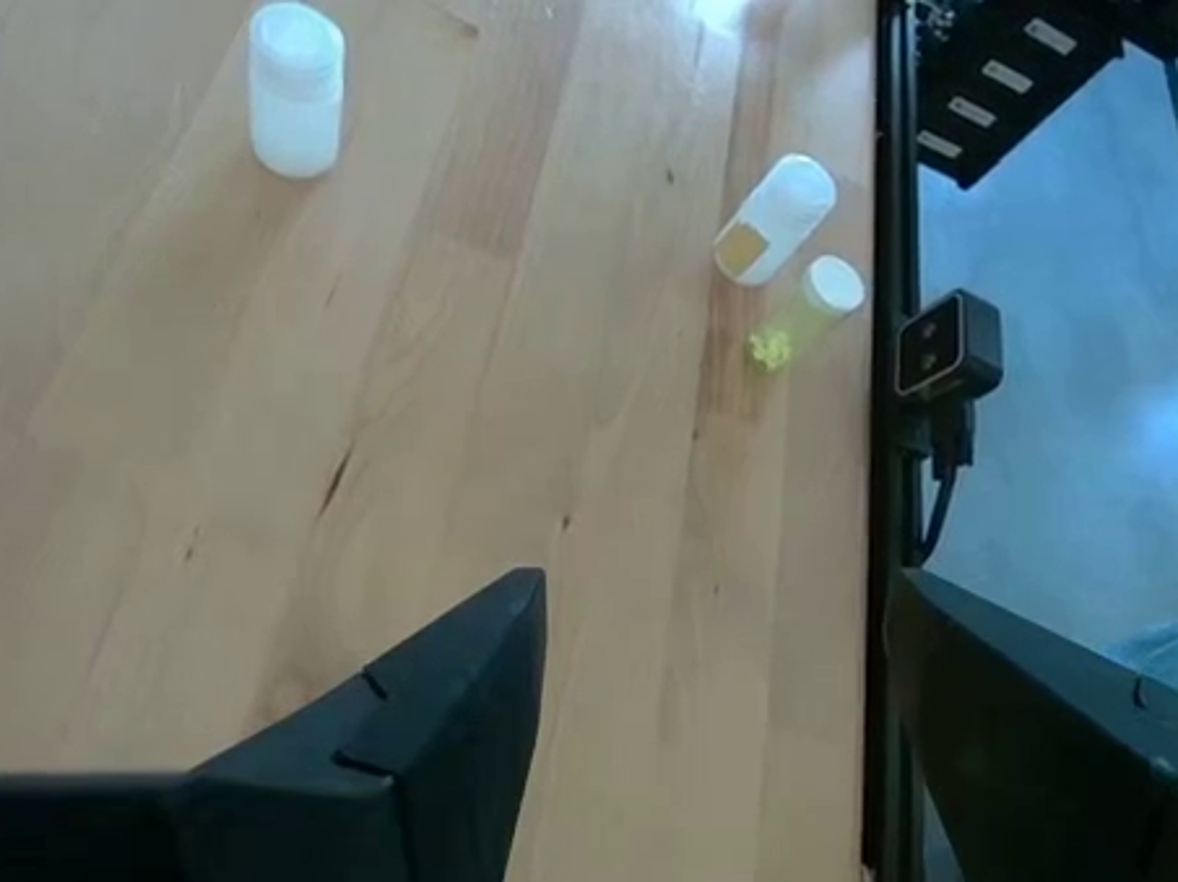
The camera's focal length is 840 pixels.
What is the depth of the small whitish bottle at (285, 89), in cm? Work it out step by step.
Real span ≈ 3.5 cm
Endpoints: (248, 89), (344, 89)
Span in pixels = 344 - 248 = 96 px
Depth = focal length · real span / span in pixels = 840 · 3.5 / 96 = 30.6 cm
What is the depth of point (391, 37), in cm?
39.6
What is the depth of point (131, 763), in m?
0.255
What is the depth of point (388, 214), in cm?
36.0
